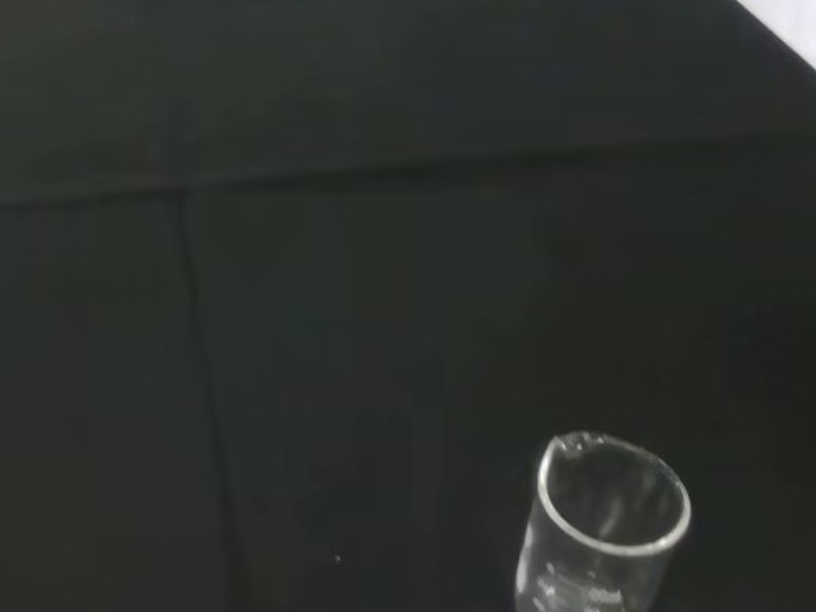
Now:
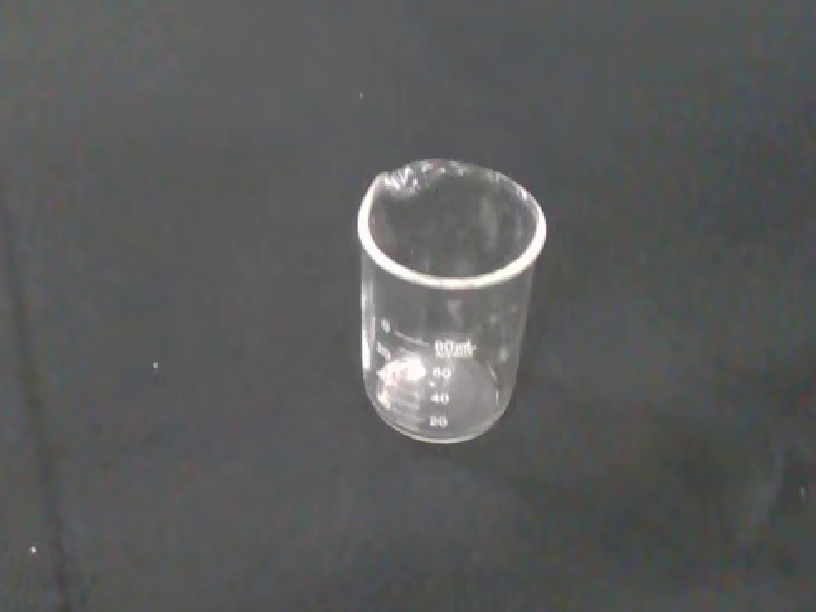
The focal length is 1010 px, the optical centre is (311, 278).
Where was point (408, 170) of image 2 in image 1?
[574, 435]
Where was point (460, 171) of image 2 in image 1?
[618, 447]
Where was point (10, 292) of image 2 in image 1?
[219, 476]
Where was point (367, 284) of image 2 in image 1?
[534, 528]
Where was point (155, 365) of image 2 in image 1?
[337, 558]
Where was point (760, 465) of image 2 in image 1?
out of view
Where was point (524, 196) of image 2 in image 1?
[675, 483]
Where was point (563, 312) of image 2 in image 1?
[683, 557]
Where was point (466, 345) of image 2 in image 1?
[616, 595]
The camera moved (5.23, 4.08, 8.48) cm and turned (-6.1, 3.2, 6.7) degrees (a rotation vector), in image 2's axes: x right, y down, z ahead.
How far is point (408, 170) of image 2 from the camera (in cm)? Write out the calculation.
Match in image 1: (574, 435)
Lens distortion: small
Corrected for the turn = (574, 435) rotated by (6.1, -3.2, -6.7) degrees = (522, 297)
Disparity in y = 297 - 170 = 127 px
Pixels from centre = 297 - 278 = 19 px
Depth = (focal length * move down - pixels from centre * move ahead) / disparity = (1010 * 4.08 - 19 * 8.48) / 127 = (4120.8 - 161.12) / 127 = 3959.68 / 127 = 31.2 cm
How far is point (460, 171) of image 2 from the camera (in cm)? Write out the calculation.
Match in image 1: (618, 447)
Lens distortion: small
Corrected for the turn = (618, 447) rotated by (6.1, -3.2, -6.7) degrees = (566, 304)
Disparity in y = 304 - 171 = 133 px
Pixels from centre = 304 - 278 = 26 px
Depth = (focal length * move down - pixels from centre * move ahead) / disparity = (1010 * 4.08 - 26 * 8.48) / 133 = (4120.8 - 220.48) / 133 = 3900.32 / 133 = 29.3 cm
